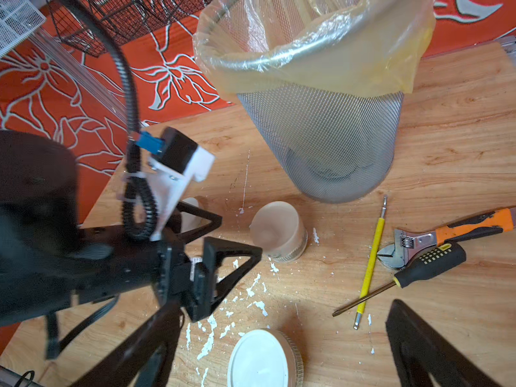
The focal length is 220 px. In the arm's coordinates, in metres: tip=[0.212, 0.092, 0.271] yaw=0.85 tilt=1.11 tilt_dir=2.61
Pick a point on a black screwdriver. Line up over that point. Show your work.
Black screwdriver: at (427, 264)
Where the gripper would land: (354, 341)
Error right in the picture ≈ 0.111 m
Error up in the picture ≈ 0.079 m
Picture right, in the arm's axes = (cos(yaw), sin(yaw)) = (cos(0.85), sin(0.85)) = (0.660, 0.751)
Picture up, in the arm's axes = (-sin(yaw), cos(yaw)) = (-0.751, 0.660)
Move = error right · picture right + error up · picture up = 0.111 · (0.660, 0.751) + 0.079 · (-0.751, 0.660) = (0.014, 0.136) m
Target = tip + move = (0.212, 0.092) + (0.014, 0.136) = (0.226, 0.228) m
Distance to move = √(0.014² + 0.136²) = 0.137 m
Lined up before the move (within 0.02 m)? 0.137 ≥ 0.02, so no
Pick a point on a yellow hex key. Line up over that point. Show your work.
Yellow hex key: at (372, 258)
Where the gripper would land: (354, 341)
Error right in the picture ≈ 0.043 m
Error up in the picture ≈ 0.099 m
Picture right, in the arm's axes = (cos(yaw), sin(yaw)) = (cos(0.85), sin(0.85)) = (0.660, 0.751)
Picture up, in the arm's axes = (-sin(yaw), cos(yaw)) = (-0.751, 0.660)
Move = error right · picture right + error up · picture up = 0.043 · (0.660, 0.751) + 0.099 · (-0.751, 0.660) = (-0.046, 0.098) m
Target = tip + move = (0.212, 0.092) + (-0.046, 0.098) = (0.166, 0.190) m
Distance to move = √((-0.046)² + 0.098²) = 0.108 m
Lined up before the move (within 0.02 m)? 0.108 ≥ 0.02, so no
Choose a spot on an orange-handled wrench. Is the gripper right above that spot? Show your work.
Orange-handled wrench: at (451, 234)
Where the gripper would land: (354, 341)
Error right in the picture ≈ 0.157 m
Error up in the picture ≈ 0.120 m
Picture right, in the arm's axes = (cos(yaw), sin(yaw)) = (cos(0.85), sin(0.85)) = (0.660, 0.751)
Picture up, in the arm's axes = (-sin(yaw), cos(yaw)) = (-0.751, 0.660)
Move = error right · picture right + error up · picture up = 0.157 · (0.660, 0.751) + 0.120 · (-0.751, 0.660) = (0.014, 0.197) m
Target = tip + move = (0.212, 0.092) + (0.014, 0.197) = (0.226, 0.289) m
Distance to move = √(0.014² + 0.197²) = 0.197 m
Lined up (within 0.02 m)? 0.197 ≥ 0.02, so no
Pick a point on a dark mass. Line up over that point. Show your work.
Dark mass: at (333, 171)
Where the gripper would land: (354, 341)
Error right in the picture ≈ 0.009 m (as if seen from straight overhead; perspective puts the point's pixel left of the landing spot)
Error up in the picture ≈ 0.233 m
Picture right, in the arm's axes = (cos(yaw), sin(yaw)) = (cos(0.85), sin(0.85)) = (0.660, 0.751)
Picture up, in the arm's axes = (-sin(yaw), cos(yaw)) = (-0.751, 0.660)
Move = error right · picture right + error up · picture up = 0.009 · (0.660, 0.751) + 0.233 · (-0.751, 0.660) = (-0.169, 0.161) m
Target = tip + move = (0.212, 0.092) + (-0.169, 0.161) = (0.043, 0.253) m
Distance to move = √((-0.169)² + 0.161²) = 0.233 m
Lined up before the move (within 0.02 m)? 0.233 ≥ 0.02, so no
